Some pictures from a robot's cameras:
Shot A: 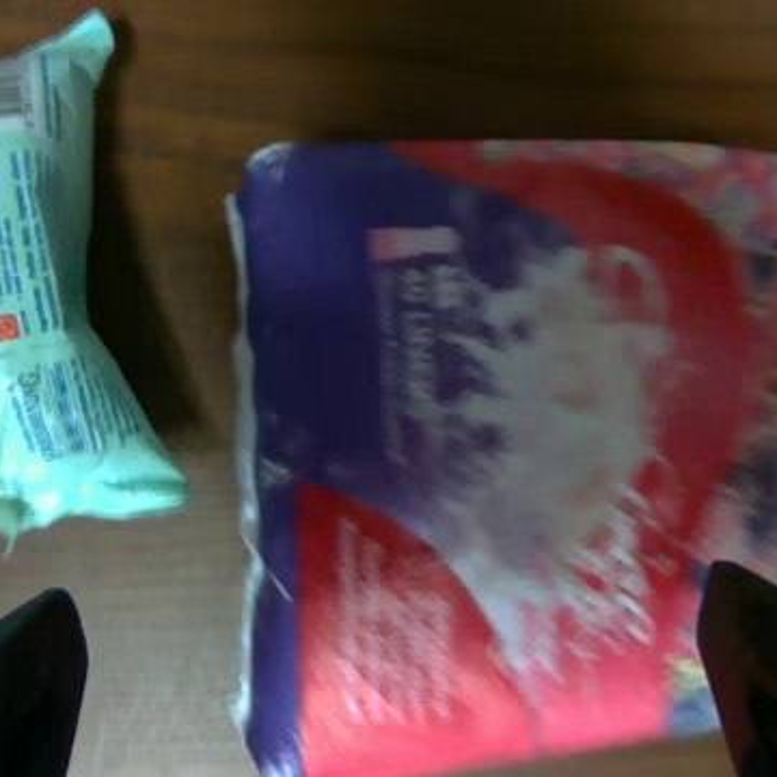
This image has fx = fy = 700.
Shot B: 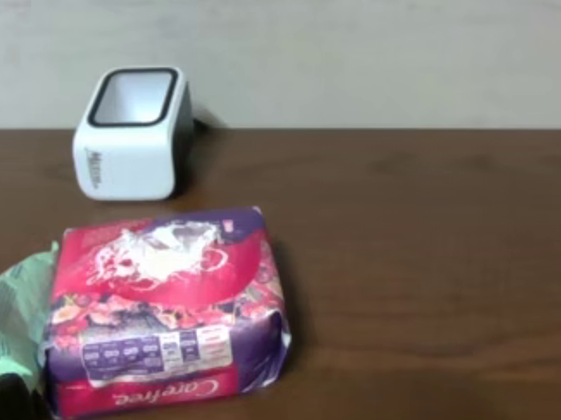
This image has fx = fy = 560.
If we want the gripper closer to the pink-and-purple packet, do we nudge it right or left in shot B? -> Left
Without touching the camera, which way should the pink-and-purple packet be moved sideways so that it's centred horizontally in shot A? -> Left
